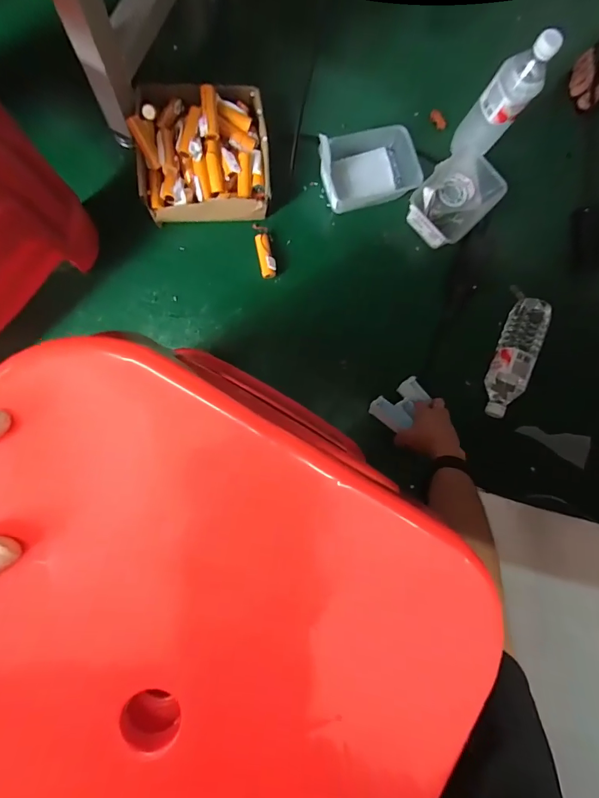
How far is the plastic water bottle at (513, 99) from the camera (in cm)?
67.1
